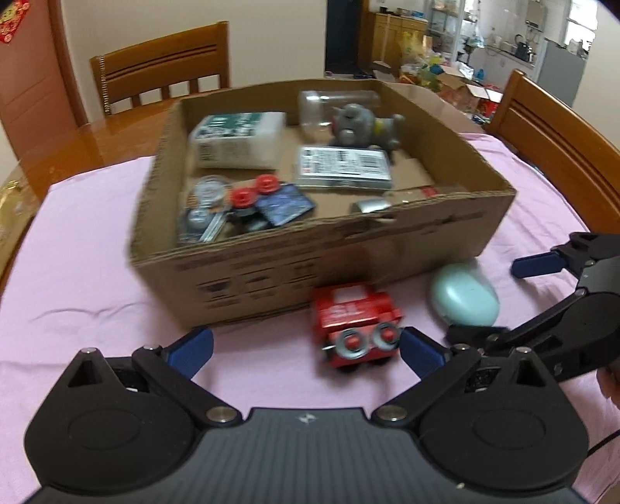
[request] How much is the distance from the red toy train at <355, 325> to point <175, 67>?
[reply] about 77.5 cm
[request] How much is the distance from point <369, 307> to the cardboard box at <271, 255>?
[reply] about 6.5 cm
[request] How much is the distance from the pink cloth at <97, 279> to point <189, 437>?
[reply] about 21.5 cm
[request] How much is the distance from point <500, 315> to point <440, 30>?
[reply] about 429.1 cm
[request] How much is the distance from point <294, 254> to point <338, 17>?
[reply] about 404.4 cm
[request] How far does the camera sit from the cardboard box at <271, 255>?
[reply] about 14.0 cm
